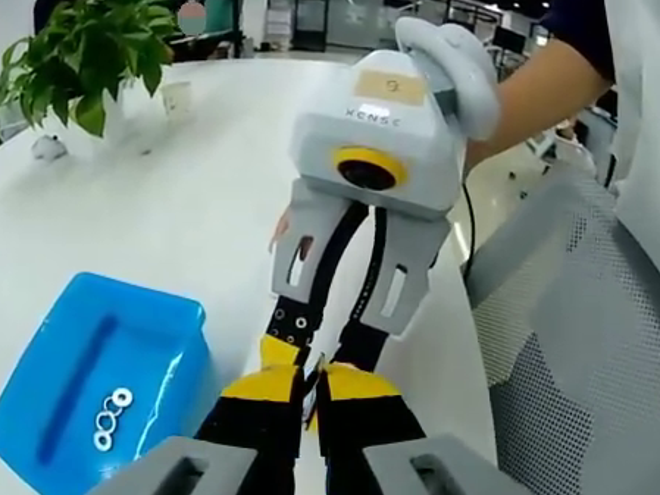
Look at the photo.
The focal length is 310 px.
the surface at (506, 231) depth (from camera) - 11.1 inches
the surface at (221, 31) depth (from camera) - 51.0 inches
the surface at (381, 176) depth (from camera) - 4.4 inches
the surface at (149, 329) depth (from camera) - 8.4 inches
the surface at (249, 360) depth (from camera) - 8.7 inches
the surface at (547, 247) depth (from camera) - 9.5 inches
